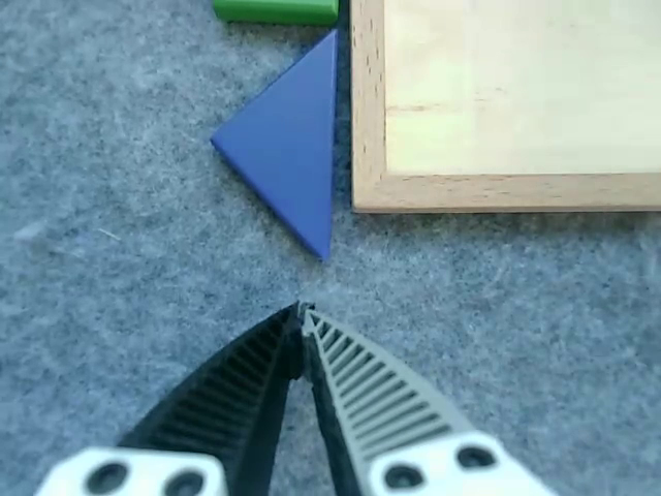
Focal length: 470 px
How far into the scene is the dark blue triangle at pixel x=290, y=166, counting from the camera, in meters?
0.127 meters
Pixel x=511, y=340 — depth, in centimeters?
13.3 centimeters
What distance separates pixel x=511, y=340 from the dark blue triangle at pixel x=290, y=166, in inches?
3.1 inches
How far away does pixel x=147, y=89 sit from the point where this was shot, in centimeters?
13.8 centimeters
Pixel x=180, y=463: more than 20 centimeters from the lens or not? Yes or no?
no
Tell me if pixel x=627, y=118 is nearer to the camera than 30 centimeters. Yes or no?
yes
